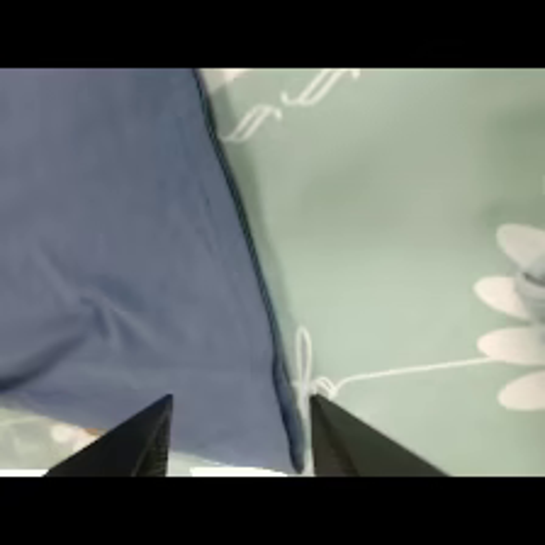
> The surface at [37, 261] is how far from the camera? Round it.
Looks like 14 in.
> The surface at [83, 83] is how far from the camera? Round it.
Looks like 11 in.
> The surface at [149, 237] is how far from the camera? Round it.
Looks like 12 in.
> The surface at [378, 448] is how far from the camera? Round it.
Looks like 6 in.
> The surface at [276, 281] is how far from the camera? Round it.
Looks like 10 in.
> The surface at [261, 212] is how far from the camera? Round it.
Looks like 10 in.
